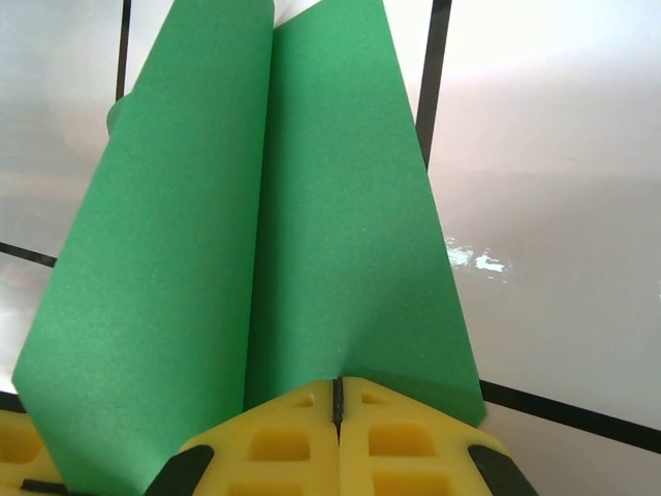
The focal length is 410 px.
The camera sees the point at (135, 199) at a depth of 0.076 metres.
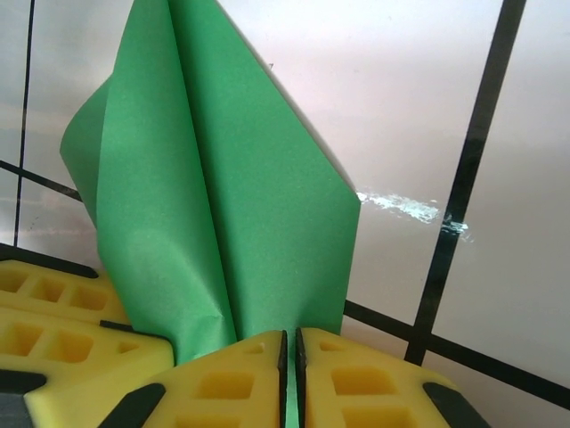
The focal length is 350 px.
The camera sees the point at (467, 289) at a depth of 0.074 metres.
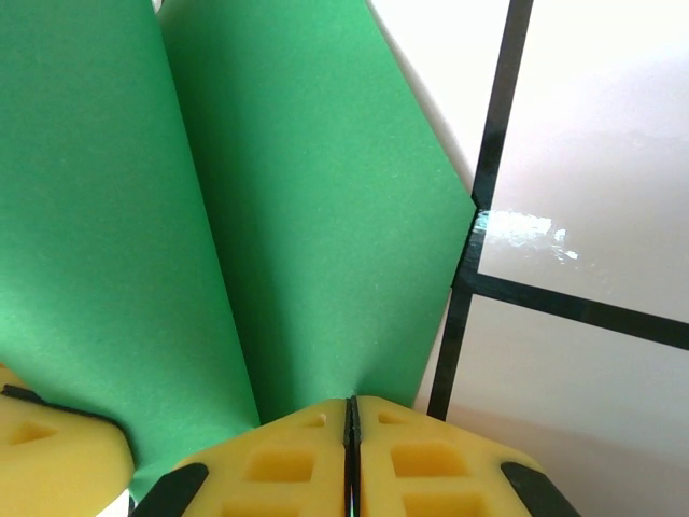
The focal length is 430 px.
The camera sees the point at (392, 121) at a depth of 0.084 metres.
